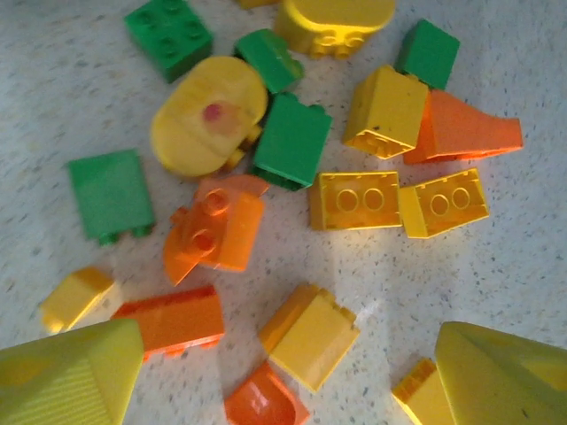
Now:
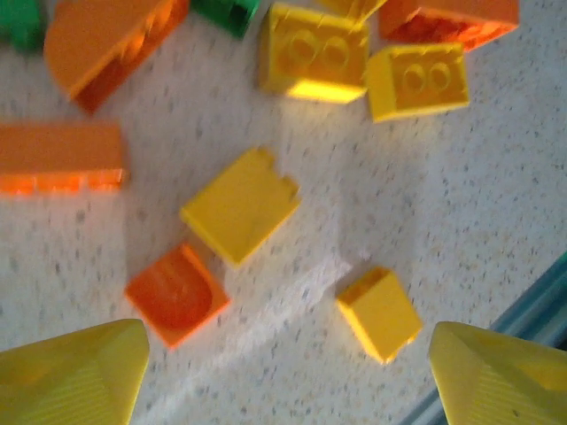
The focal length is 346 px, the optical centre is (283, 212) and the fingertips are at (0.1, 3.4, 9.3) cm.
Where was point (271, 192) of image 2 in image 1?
[335, 327]
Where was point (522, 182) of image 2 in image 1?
[546, 261]
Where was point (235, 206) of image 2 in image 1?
[309, 344]
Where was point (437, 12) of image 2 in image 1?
[453, 153]
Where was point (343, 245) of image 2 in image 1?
[393, 344]
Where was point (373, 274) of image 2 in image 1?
[422, 366]
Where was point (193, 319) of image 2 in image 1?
out of view
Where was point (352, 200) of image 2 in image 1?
[396, 304]
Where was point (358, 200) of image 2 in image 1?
[401, 303]
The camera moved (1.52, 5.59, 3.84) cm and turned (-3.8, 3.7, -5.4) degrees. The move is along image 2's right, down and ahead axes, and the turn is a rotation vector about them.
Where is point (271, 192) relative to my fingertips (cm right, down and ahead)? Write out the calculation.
In image 1: (335, 327)
Lens distortion: small
With the camera's turn undone = (335, 327) rotated by (3.8, -3.7, 5.4) degrees = (302, 305)
Shift in y = 305 - 192 = 113 px
Pixels from centre = 305 - 212 = 93 px
Depth = (focal length × move down - pixels from centre × move ahead) / shift = (346 × 5.59 - 93 × 3.84) / 113 = (1934.14 - 357.12) / 113 = 1577.02 / 113 = 14.0 cm
Right of the camera = (x - centre x) × depth / focal length = (271 - 283) × 14.0 / 346 = -0.5 cm
Down from the camera = (y - centre y) × depth / focal length = (192 - 212) × 14.0 / 346 = -0.8 cm
From the fingertips = (right, down, depth) - fingertips = (-0.5, -0.8, 14.0) - (0.1, 3.4, 9.3) = (-0.6, -4.2, 4.7) cm
If I closed now, would that point be between the fingertips? no
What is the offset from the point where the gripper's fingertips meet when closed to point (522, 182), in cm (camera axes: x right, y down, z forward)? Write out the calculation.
In image 1: (546, 261)
Lens distortion: small
With the camera's turn undone = (546, 261) rotated by (3.8, -3.7, 5.4) degrees = (506, 258)
Shift in y = 258 - 182 = 76 px
Pixels from centre = 258 - 212 = 46 px
Depth = (focal length × move down - pixels from centre × move ahead) / shift = (346 × 5.59 - 46 × 3.84) / 76 = (1934.14 - 176.64) / 76 = 1757.5 / 76 = 23.1 cm
Right of the camera ≈ 16.2 cm
Down from the camera ≈ -2.0 cm
From the fingertips = (right, down, depth) - fingertips = (16.2, -2.0, 23.1) - (0.1, 3.4, 9.3) = (16.1, -5.4, 13.8) cm
If I closed now, would that point be between the fingertips? no
